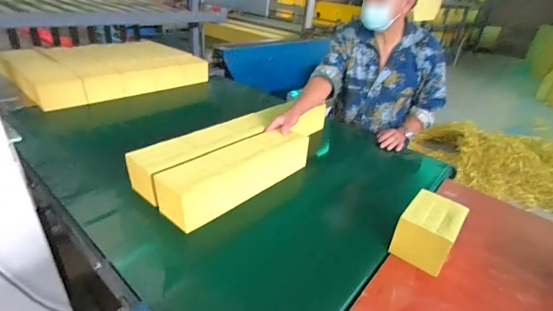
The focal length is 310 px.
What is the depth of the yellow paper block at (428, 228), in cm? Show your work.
Edge pixels: (443, 196), (411, 265)
True size ≈ 18.7 cm
Size in the image = sqrt((443 - 411)^2 + (265 - 196)^2) = 76 px
Depth = focal length * true size / size in the image = 310 * 18.7 / 76 = 76.3 cm
